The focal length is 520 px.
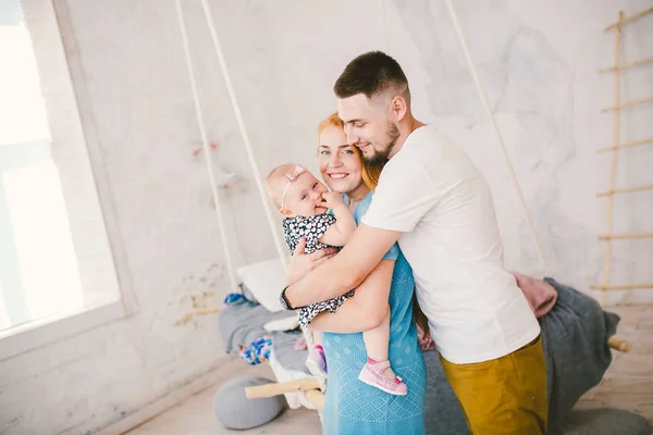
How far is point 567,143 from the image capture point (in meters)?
3.60

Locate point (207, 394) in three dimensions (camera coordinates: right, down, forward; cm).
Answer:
(-79, 118, 349)

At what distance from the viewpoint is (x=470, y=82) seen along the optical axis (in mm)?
3834

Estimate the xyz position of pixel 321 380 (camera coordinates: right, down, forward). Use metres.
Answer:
(-0.02, 0.53, 1.71)

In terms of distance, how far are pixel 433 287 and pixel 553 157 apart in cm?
275

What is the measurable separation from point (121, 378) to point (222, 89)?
227 cm

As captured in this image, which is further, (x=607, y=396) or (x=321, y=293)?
(x=607, y=396)

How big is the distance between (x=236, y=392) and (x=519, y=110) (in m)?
2.67

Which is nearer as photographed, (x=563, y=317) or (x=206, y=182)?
(x=563, y=317)

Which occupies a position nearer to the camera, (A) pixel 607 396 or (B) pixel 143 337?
(A) pixel 607 396

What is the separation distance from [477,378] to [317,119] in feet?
11.6

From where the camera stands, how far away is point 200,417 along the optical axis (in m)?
3.14

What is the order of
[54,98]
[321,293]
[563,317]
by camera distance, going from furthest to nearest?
[54,98]
[563,317]
[321,293]

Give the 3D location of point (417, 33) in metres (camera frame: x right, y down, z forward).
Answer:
(0.69, -1.40, 3.98)

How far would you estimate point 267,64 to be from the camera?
468 centimetres

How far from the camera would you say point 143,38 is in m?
3.61

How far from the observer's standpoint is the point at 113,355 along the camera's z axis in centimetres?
319

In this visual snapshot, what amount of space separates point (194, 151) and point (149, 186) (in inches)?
18.8

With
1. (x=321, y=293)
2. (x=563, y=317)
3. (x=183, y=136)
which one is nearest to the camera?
(x=321, y=293)

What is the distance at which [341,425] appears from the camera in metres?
1.29

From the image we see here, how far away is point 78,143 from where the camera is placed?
127 inches

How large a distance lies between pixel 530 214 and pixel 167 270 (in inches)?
102

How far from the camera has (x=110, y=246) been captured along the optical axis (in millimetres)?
3252
